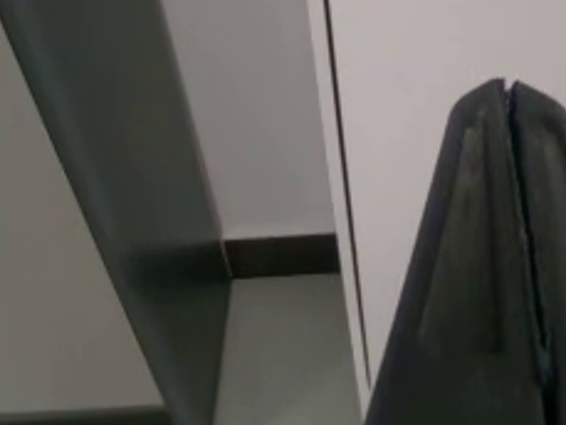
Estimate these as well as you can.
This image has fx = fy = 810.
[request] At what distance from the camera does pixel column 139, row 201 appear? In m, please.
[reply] 0.677m
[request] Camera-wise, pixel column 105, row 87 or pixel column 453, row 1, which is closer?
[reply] Pixel column 453, row 1
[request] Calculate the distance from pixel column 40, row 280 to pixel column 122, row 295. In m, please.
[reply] 0.057m
